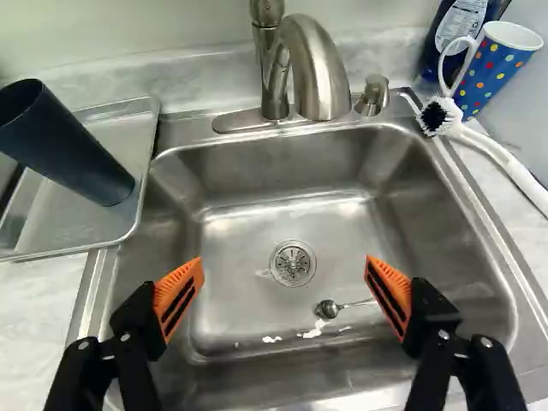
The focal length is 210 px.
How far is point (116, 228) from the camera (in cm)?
30.4
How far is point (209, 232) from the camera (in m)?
0.526
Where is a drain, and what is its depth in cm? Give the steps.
Location: (292, 262)
Opposite edges: (269, 264), (315, 264)
Size in pixels = 315 - 269 = 46 px
True size ≈ 11.1 cm
Distance = focal length × true size / size in pixels = 210 × 11.1 / 46 = 50.7 cm
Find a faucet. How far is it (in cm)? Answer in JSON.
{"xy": [324, 73], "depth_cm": 17.2}
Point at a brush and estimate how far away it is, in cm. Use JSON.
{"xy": [511, 169], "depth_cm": 34.0}
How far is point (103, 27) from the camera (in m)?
0.342
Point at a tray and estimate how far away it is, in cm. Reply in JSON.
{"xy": [51, 223], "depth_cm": 31.9}
